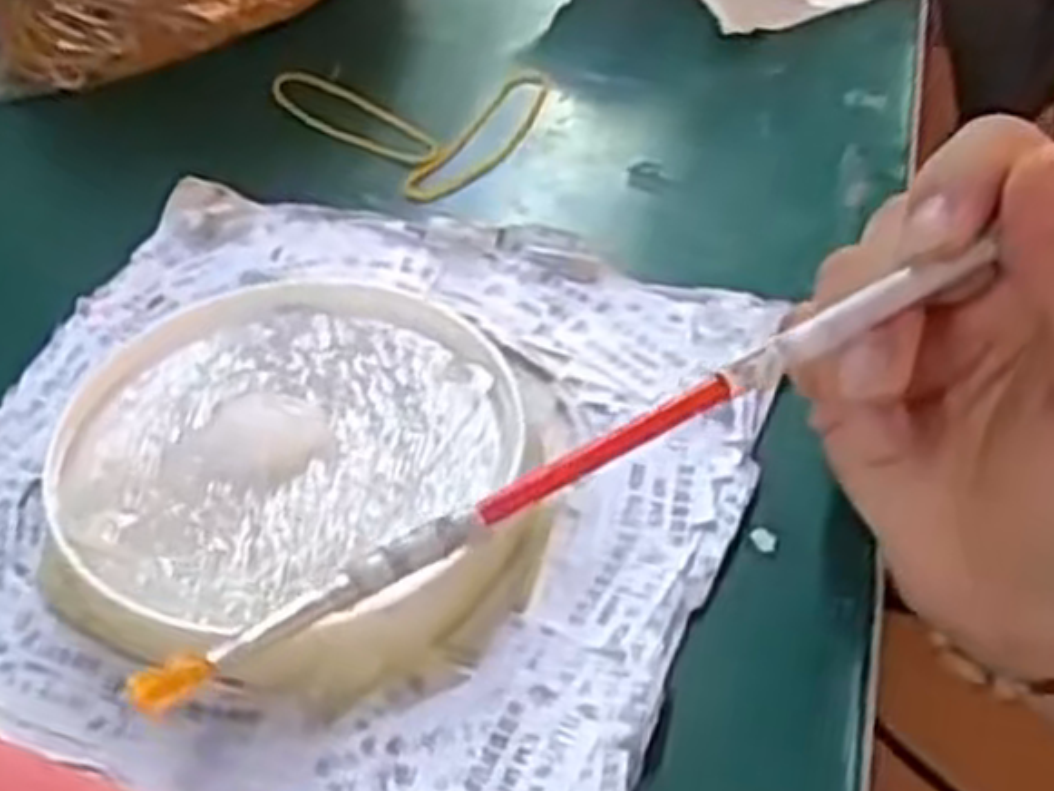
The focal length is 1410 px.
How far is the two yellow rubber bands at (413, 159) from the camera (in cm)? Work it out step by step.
Opposite edges: (269, 96), (552, 98)
Real size ≈ 9.8 cm
Apparent size = √((552 - 269)² + (98 - 96)²) = 283 px
Distance = focal length · real size / apparent size = 1410 · 9.8 / 283 = 48.8 cm
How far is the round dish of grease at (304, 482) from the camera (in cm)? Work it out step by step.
Opposite edges: (41, 514), (548, 518)
Real size ≈ 12.7 cm
Apparent size = √((548 - 41)² + (518 - 514)²) = 507 px
Distance = focal length · real size / apparent size = 1410 · 12.7 / 507 = 35.3 cm
